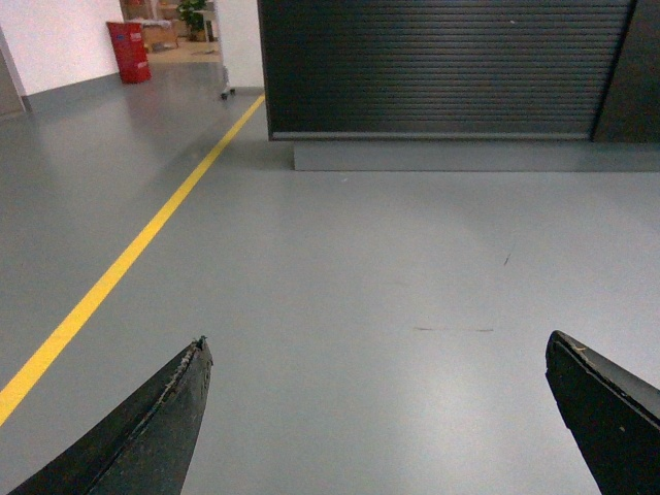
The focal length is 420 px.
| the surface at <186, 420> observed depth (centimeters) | 8.6 |
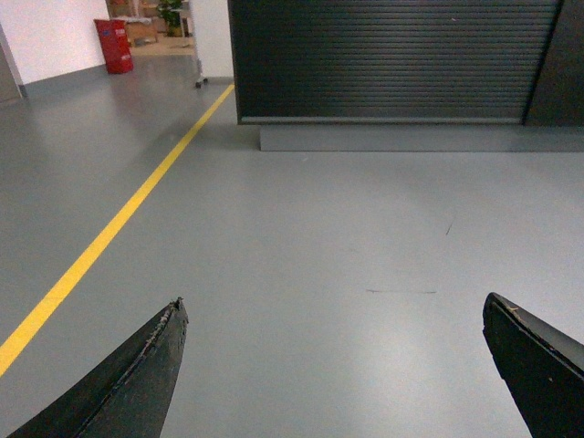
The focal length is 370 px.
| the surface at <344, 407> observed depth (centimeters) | 67.4 |
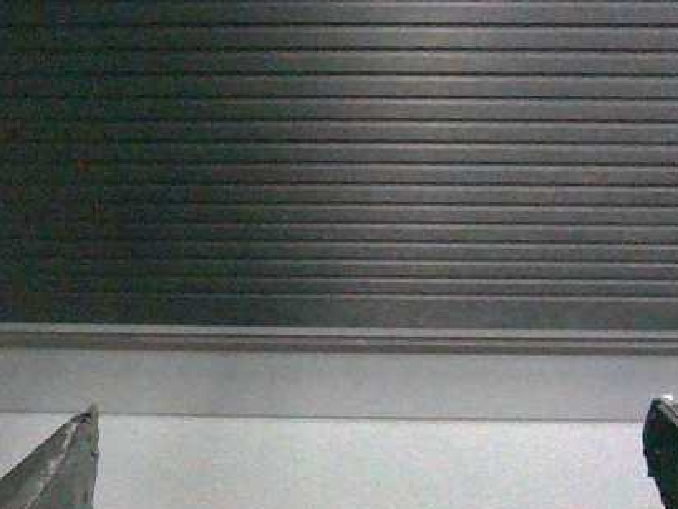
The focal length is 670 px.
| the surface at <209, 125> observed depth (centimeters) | 66.0 |
